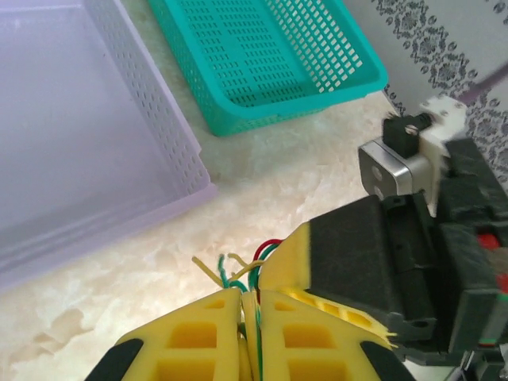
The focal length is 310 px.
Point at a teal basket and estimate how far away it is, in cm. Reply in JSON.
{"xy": [263, 63], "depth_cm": 48.4}
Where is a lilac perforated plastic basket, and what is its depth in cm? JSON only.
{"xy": [101, 164], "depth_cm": 33.6}
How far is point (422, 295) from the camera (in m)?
0.114
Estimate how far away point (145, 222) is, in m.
0.251
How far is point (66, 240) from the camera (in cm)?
29.7
